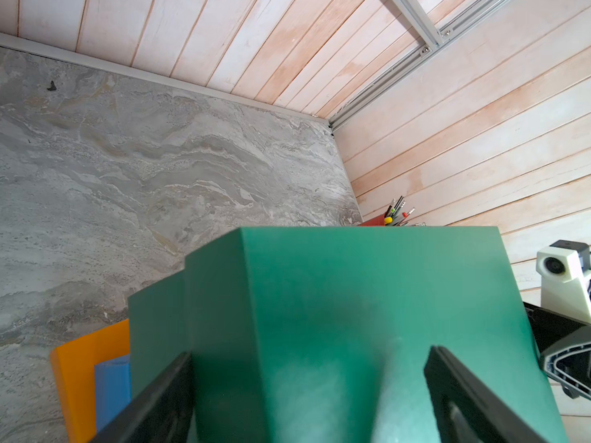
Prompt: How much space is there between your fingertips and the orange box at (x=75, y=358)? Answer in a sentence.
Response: Distance from the claw tips to the orange box at (x=75, y=358) is estimated at 24cm.

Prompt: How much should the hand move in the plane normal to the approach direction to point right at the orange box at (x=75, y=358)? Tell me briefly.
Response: Go 20cm to the left and 12cm down.

